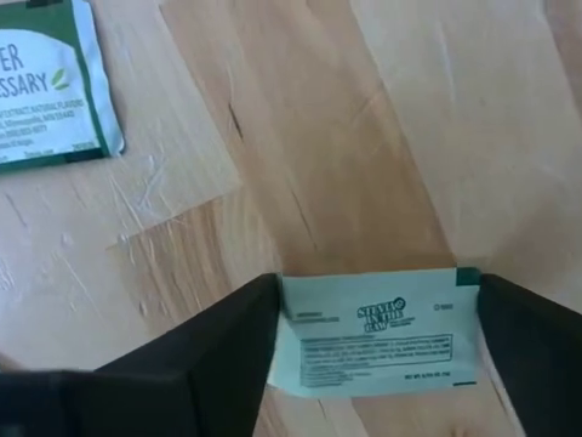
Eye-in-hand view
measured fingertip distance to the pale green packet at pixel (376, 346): 0.023 m
